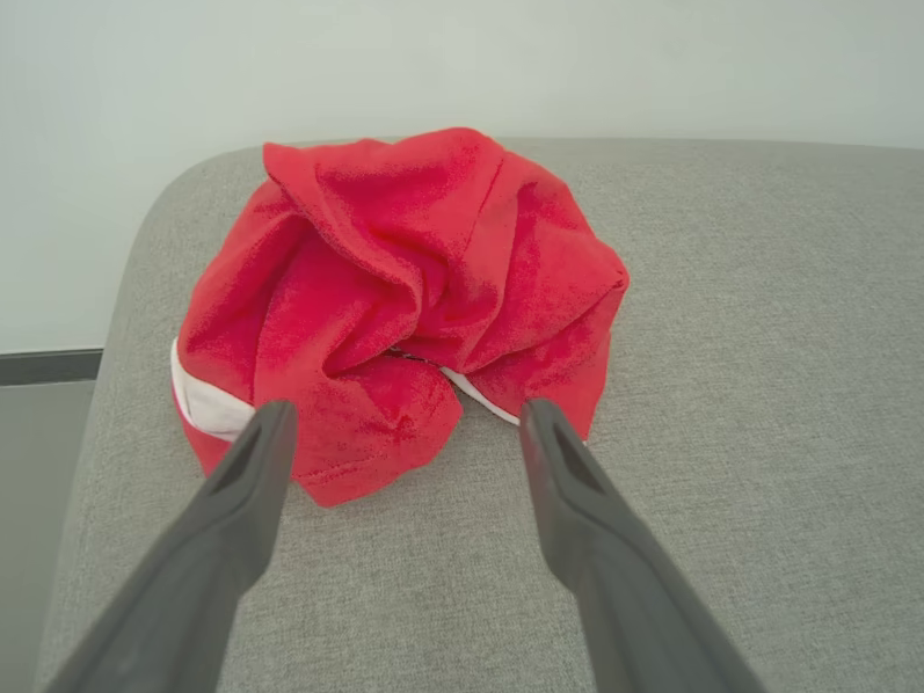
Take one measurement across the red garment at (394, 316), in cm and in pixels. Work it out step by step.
Real size ≈ 13.7 cm
Opposite edges: (179, 335), (622, 297)
Size in pixels = √((622 − 179)² + (335 − 297)²) = 445 px
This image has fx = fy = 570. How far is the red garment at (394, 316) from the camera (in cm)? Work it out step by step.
Depth = focal length × real size ÷ size in pixels = 570 × 13.7 ÷ 445 = 17.5 cm
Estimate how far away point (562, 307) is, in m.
0.17
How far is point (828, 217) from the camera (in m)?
0.29
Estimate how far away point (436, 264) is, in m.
0.16
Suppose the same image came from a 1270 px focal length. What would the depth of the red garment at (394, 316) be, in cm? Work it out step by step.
Depth = focal length × real size ÷ size in pixels = 1270 × 13.7 ÷ 445 = 39.1 cm
